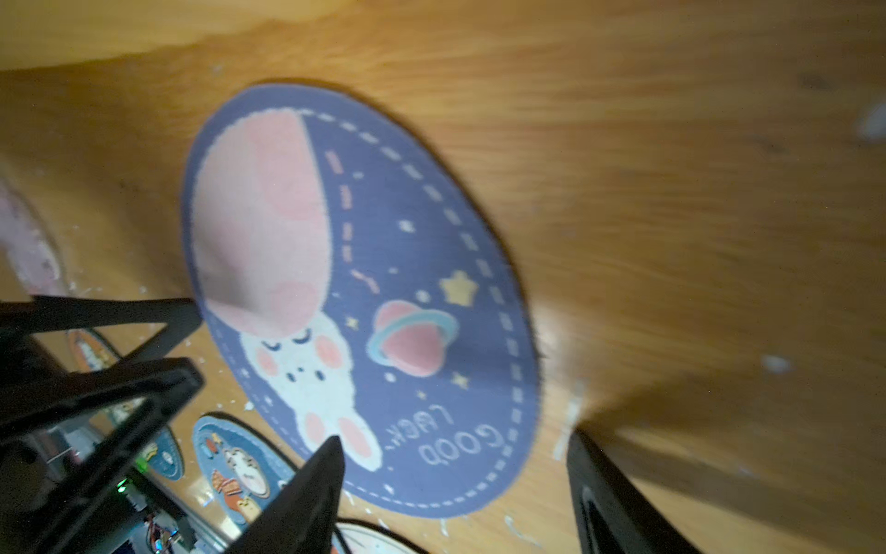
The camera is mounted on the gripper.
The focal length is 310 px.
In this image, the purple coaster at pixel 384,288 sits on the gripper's left.
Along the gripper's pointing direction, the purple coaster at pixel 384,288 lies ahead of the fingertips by 3.0cm.
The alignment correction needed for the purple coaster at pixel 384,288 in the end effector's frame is 2.1cm left and 3.7cm up.
